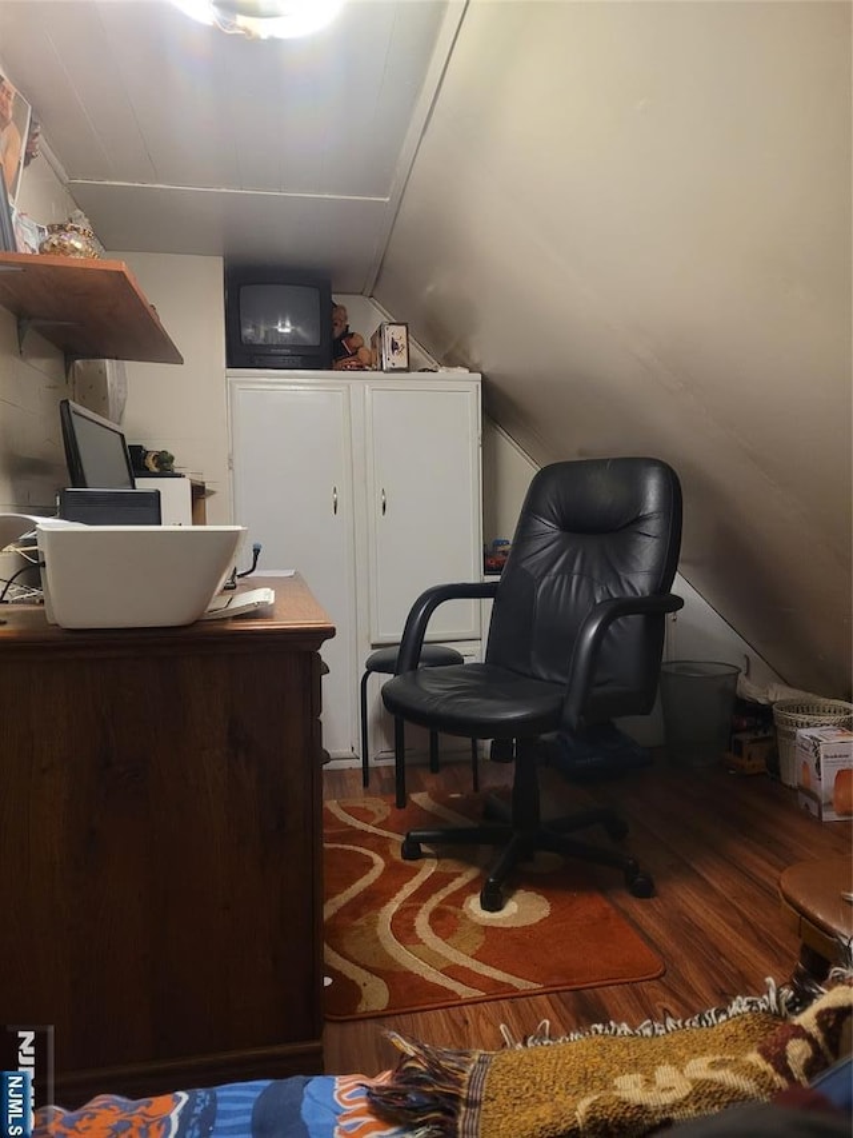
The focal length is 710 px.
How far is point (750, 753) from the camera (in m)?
2.770
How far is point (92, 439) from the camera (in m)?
1.771
